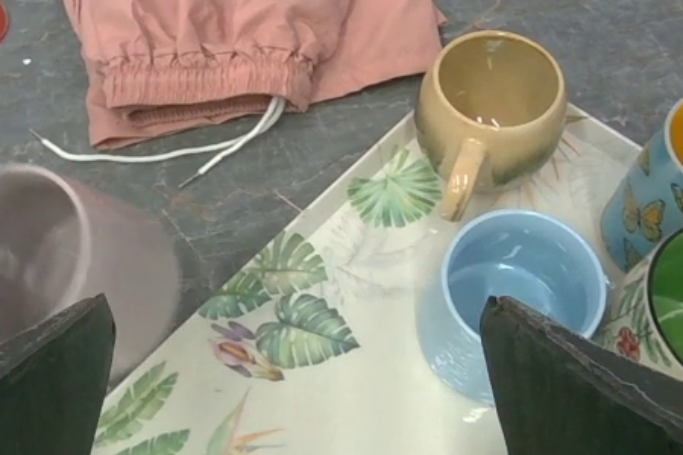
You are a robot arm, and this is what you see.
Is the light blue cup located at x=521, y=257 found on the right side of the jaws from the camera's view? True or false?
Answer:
true
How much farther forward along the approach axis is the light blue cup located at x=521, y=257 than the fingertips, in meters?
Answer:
Something like 0.176 meters.
